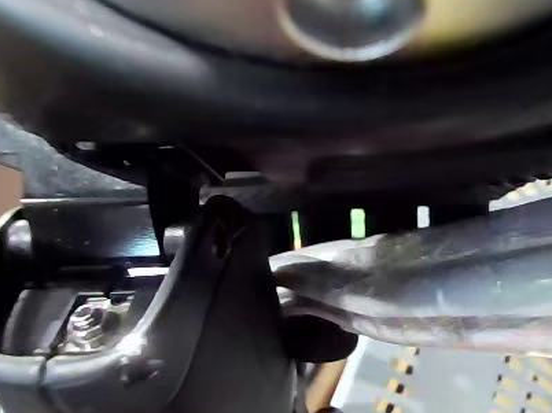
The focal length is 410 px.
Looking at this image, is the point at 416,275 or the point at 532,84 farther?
the point at 416,275

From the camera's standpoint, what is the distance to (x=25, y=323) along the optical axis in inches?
2.52

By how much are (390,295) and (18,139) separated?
6.9 cm

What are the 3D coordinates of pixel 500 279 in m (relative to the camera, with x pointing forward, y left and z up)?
(0.064, -0.036, -0.012)

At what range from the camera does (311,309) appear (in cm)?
9.4

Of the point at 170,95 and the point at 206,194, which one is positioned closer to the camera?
the point at 170,95

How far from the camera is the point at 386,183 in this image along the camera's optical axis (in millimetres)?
67

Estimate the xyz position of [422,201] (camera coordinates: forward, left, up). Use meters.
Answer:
(0.080, -0.029, 0.001)

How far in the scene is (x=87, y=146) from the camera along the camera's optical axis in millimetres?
65

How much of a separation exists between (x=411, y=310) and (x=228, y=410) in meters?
0.038

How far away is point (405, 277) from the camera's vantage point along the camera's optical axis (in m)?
0.077

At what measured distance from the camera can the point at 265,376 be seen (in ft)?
0.265

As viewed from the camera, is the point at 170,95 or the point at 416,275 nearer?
the point at 170,95

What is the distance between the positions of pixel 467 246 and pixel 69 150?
0.066 meters

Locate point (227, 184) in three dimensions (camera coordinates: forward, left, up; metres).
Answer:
(0.080, 0.009, 0.004)

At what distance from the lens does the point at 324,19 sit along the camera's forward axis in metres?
0.047

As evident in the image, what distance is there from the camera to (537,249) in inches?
2.43

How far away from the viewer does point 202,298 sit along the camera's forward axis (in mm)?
63

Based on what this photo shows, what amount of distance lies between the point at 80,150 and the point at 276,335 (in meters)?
0.052

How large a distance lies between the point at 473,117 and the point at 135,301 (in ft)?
0.177

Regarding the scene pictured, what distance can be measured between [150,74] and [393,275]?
5.5cm
